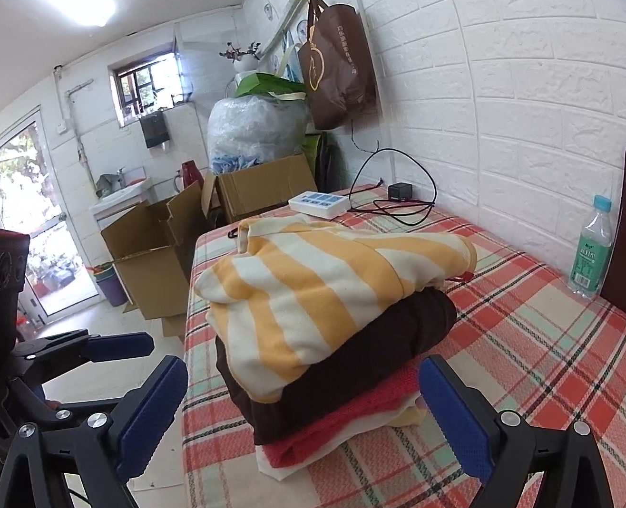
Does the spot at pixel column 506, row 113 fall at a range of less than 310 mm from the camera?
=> no
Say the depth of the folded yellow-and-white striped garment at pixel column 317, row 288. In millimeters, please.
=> Somewhere near 212 mm.
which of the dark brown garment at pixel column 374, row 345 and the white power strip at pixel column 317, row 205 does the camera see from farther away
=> The white power strip is more distant.
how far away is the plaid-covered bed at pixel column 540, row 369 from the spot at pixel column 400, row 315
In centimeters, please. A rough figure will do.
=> Straight line: 19 cm.
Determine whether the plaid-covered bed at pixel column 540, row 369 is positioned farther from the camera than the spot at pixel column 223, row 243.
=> no
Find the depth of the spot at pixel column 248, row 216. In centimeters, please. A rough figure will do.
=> Close to 104 cm.
